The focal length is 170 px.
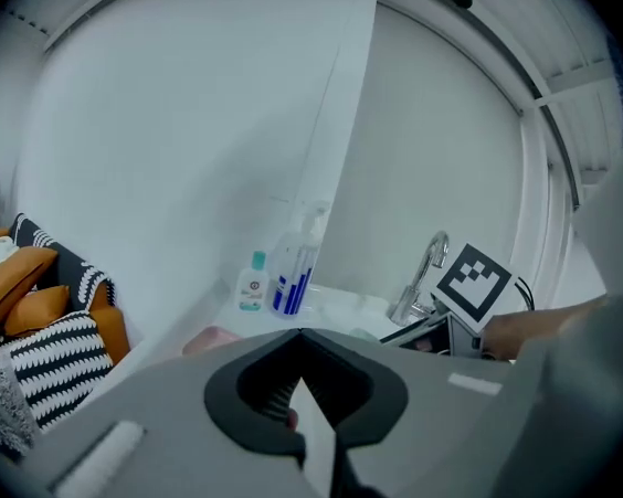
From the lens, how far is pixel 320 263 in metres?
0.593

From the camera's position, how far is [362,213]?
1.924 feet

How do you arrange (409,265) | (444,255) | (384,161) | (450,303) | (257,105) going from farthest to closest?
(409,265) > (384,161) > (257,105) > (444,255) > (450,303)

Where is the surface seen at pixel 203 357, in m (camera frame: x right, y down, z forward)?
(-0.052, 0.053, 0.063)

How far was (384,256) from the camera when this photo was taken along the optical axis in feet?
2.050

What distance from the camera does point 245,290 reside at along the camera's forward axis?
294 millimetres

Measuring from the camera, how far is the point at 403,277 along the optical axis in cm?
65.4

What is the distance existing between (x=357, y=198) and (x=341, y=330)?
441 mm

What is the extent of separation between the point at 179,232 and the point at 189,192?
106mm

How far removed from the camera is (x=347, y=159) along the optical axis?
0.551 m

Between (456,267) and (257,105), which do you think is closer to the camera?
(456,267)

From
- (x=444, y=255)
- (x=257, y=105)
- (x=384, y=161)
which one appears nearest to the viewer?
(x=444, y=255)

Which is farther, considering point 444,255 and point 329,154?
point 329,154

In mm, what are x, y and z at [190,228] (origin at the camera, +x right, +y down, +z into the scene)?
(-308, -54, 364)

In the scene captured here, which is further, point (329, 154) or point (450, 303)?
point (329, 154)

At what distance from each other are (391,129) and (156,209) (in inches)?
32.94

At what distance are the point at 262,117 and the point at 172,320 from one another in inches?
18.54

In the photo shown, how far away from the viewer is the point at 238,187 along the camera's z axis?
1.209ft

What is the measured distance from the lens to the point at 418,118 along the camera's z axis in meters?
0.556

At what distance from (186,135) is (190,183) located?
0.440 ft

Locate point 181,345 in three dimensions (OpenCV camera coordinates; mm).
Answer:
(-174, 132, 170)

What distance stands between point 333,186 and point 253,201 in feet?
0.651

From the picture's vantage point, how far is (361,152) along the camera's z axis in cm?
55.2
